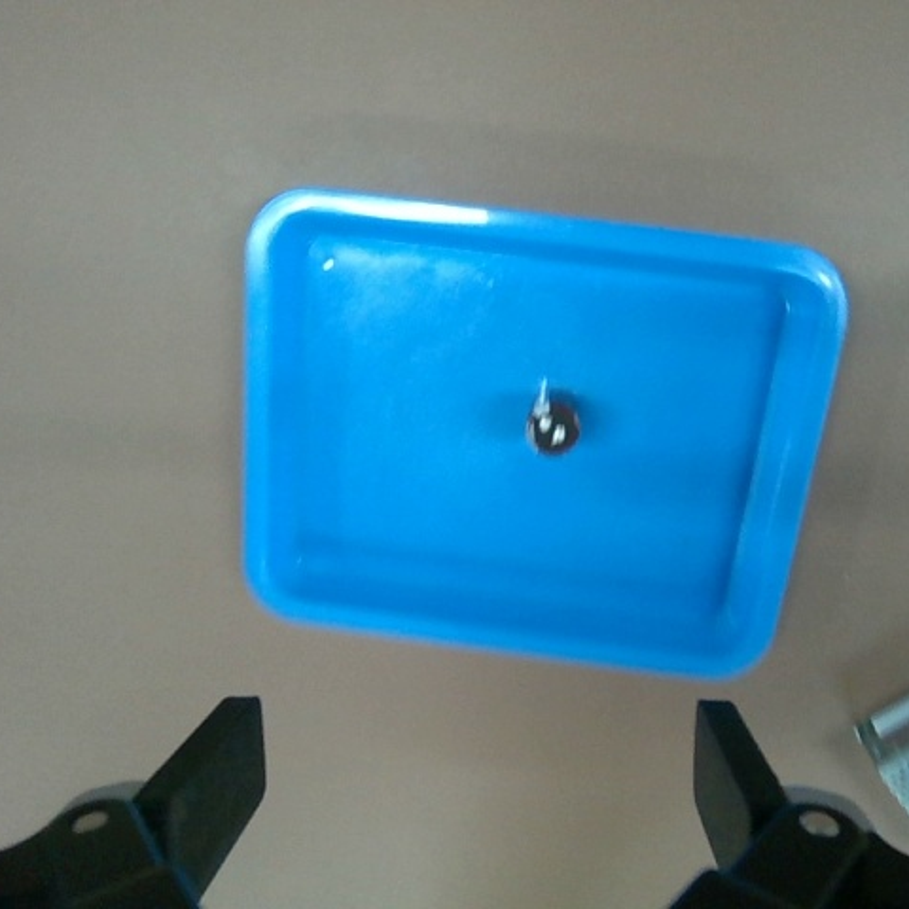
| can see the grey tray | No. |
